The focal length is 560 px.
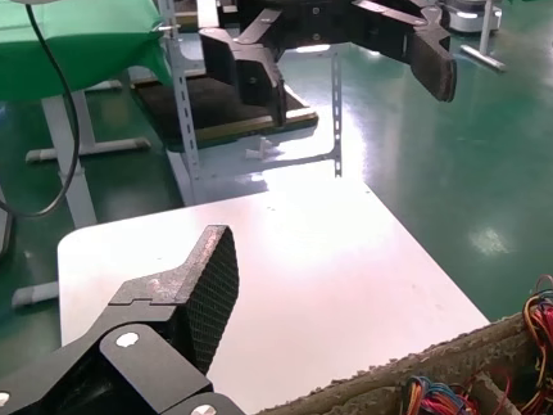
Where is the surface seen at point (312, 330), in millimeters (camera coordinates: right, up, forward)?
(54, -177, 809)

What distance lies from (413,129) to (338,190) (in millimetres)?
1770

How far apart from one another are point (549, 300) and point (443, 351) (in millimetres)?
97

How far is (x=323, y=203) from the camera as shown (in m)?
1.080

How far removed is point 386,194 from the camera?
2276 mm

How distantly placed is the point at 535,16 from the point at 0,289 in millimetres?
4204

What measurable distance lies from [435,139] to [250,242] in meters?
1.878

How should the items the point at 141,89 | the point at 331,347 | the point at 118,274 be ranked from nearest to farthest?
the point at 331,347
the point at 118,274
the point at 141,89

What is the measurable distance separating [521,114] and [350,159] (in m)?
1.042

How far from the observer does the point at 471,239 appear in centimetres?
200.1

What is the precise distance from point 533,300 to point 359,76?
3.069 metres

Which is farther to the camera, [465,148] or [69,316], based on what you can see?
[465,148]

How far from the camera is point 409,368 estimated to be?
1.357ft

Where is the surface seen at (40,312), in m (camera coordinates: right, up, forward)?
(-0.674, -0.308, 1.784)

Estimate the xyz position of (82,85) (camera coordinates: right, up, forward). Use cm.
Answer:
(-44.5, 28.7, 142.1)

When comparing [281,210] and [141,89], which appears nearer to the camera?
[281,210]

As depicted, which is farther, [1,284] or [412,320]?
[1,284]

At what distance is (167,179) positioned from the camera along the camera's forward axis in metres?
2.355

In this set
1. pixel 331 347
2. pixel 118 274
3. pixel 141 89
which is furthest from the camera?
pixel 141 89

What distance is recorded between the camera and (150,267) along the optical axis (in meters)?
0.965

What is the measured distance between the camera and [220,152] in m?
1.852

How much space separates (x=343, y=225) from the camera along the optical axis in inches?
39.92

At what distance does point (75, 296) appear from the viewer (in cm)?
92.7
